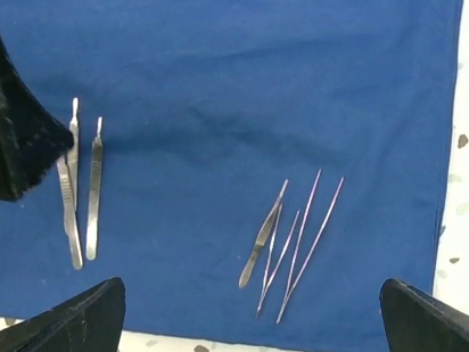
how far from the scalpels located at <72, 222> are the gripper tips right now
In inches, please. 11.7
